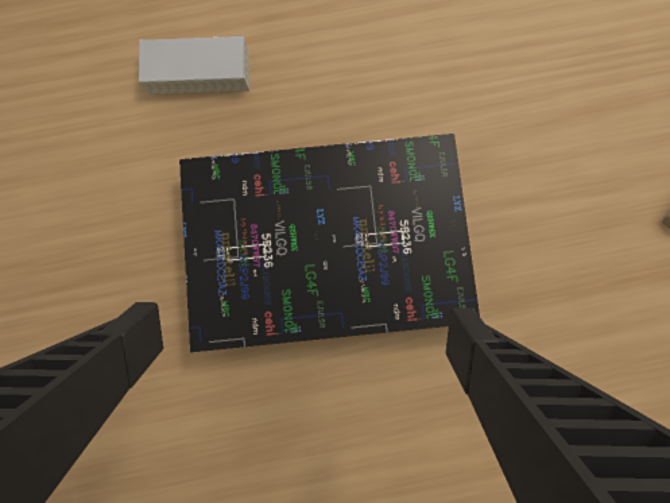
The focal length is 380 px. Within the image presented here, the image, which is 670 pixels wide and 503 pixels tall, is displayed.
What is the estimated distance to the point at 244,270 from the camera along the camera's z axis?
0.754 ft

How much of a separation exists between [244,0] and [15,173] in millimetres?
203

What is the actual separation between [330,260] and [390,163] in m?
0.07

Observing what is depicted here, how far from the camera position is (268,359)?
9.82 inches

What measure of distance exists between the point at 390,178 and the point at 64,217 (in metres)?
0.22

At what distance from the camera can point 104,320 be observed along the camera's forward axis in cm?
25.2

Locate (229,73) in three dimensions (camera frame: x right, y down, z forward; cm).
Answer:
(-7.0, -11.9, 25.3)

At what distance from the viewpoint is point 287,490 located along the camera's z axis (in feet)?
0.79

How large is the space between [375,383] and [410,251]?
0.09 meters

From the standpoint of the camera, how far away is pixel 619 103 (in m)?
0.27

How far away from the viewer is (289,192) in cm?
23.5

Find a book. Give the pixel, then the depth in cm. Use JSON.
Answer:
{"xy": [324, 242], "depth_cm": 23.2}

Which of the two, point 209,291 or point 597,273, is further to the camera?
point 597,273

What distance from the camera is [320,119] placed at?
0.27 m

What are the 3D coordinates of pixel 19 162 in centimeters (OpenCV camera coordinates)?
(-22.0, -6.2, 26.3)

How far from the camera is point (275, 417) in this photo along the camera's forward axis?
0.25 m

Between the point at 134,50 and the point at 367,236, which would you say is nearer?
the point at 367,236

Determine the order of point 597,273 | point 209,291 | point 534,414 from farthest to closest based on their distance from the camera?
point 597,273 → point 209,291 → point 534,414

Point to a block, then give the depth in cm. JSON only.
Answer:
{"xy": [194, 65], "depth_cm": 25.4}
